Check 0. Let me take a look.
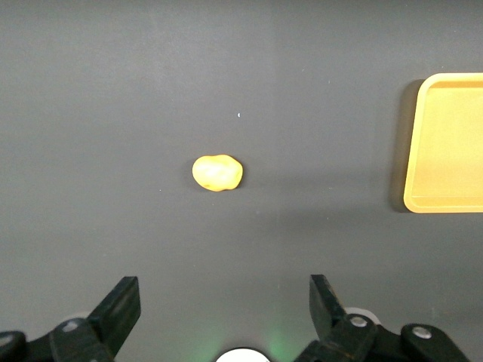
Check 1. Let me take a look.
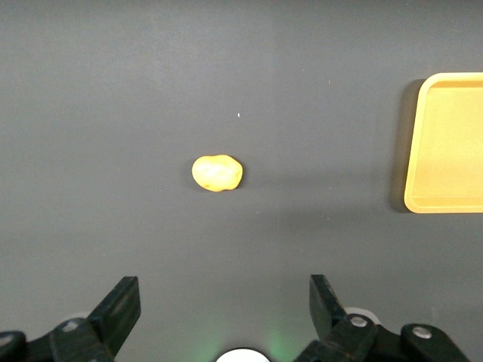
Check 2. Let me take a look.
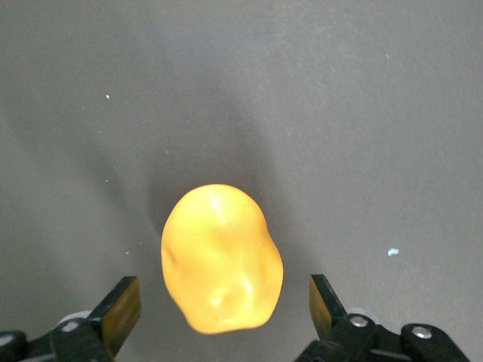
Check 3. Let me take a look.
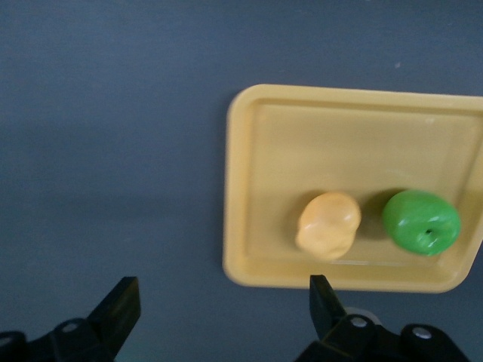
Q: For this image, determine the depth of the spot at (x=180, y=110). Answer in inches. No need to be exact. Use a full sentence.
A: The estimated depth of the spot at (x=180, y=110) from the camera is 14 inches.
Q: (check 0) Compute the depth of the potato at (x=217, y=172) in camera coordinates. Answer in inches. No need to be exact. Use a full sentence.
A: The potato at (x=217, y=172) sits 21 inches from the camera.
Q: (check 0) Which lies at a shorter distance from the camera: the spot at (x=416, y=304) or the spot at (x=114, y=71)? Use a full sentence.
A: Depth-wise, of the spot at (x=416, y=304) and the spot at (x=114, y=71), the nearer is the spot at (x=114, y=71).
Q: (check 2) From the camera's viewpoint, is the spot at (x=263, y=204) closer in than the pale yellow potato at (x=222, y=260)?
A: nope
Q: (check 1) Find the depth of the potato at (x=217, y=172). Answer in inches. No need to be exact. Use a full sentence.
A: The image puts the potato at (x=217, y=172) at a depth of 21 inches.
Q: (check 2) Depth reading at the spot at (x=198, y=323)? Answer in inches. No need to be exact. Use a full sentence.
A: The image puts the spot at (x=198, y=323) at a depth of 6 inches.
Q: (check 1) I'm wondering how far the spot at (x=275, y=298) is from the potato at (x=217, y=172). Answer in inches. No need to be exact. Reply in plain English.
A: Straight-line distance, the potato at (x=217, y=172) to the spot at (x=275, y=298): 13 inches.
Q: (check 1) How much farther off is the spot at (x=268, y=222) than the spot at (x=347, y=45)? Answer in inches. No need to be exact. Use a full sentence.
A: Measured from the camera, the spot at (x=268, y=222) sits behind the spot at (x=347, y=45) by 3 inches.
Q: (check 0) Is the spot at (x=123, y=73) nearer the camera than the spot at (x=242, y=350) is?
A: yep
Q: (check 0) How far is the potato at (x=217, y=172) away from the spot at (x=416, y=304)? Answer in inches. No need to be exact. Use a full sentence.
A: The potato at (x=217, y=172) and the spot at (x=416, y=304) sit about 22 inches from each other.
